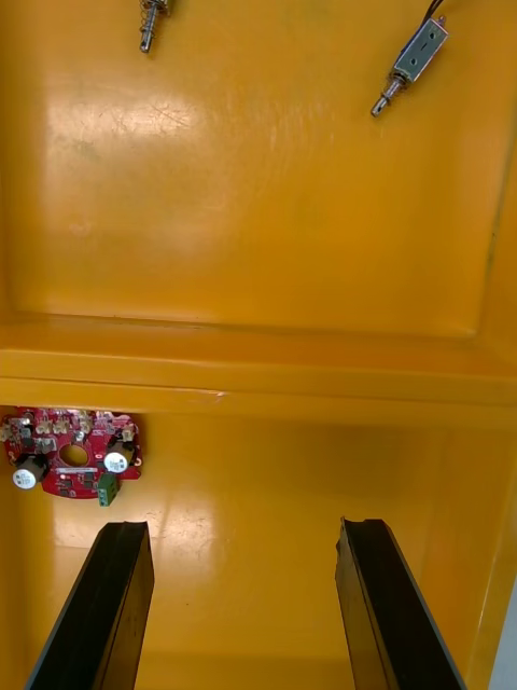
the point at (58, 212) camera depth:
256 mm
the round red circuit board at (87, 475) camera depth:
289 mm
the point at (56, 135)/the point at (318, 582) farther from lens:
The point at (318, 582)
